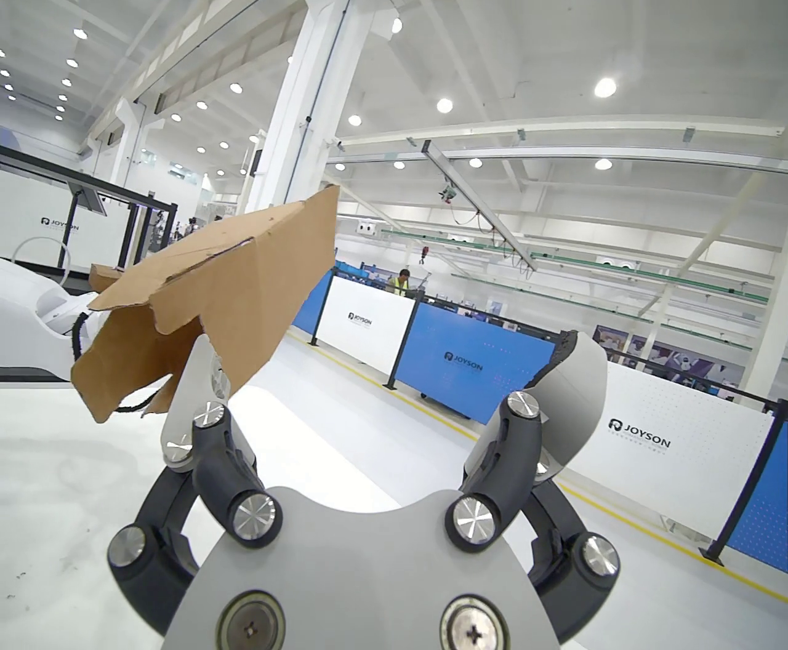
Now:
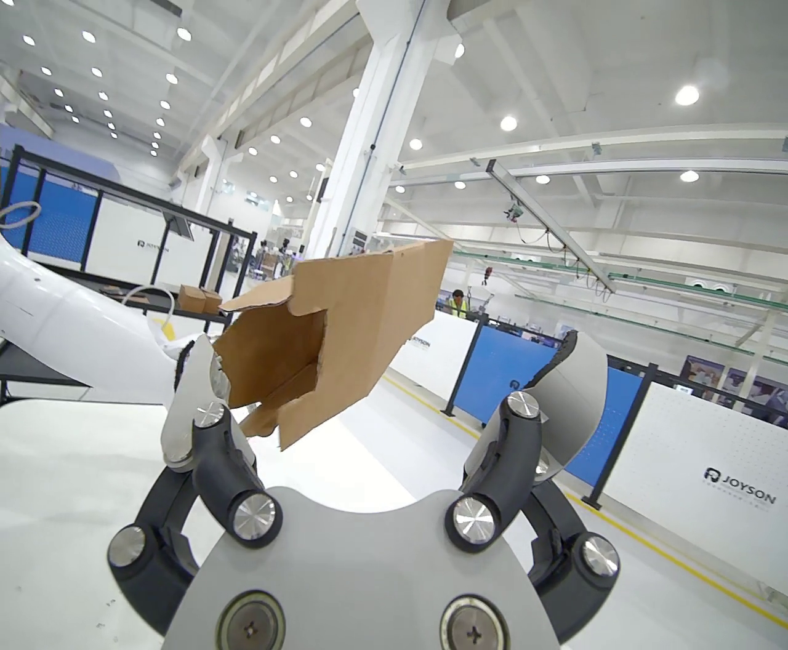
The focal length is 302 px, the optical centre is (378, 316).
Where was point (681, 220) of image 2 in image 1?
[596, 205]
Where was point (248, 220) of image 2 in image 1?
[173, 194]
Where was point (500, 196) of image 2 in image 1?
[435, 177]
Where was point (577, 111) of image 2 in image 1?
[508, 98]
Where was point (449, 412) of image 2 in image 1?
[391, 386]
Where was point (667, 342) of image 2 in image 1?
[580, 314]
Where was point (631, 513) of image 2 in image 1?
hidden
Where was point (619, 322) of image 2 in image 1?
[543, 298]
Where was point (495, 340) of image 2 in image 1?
[433, 316]
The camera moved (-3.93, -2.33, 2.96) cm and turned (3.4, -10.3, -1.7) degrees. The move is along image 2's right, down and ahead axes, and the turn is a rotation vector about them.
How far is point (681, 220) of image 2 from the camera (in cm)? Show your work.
Match in image 1: (596, 205)
Lens distortion: too large to triangulate
Depth ≈ 380.6 cm
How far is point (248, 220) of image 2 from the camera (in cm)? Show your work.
Match in image 1: (173, 194)
Lens distortion: small
Corrected for the turn = (173, 194) rotated by (-3.4, 10.3, 1.7) degrees = (250, 220)
Parallax in x = 250 - 248 = 2 px, too small to triangulate
Depth ≈ 552.5 cm
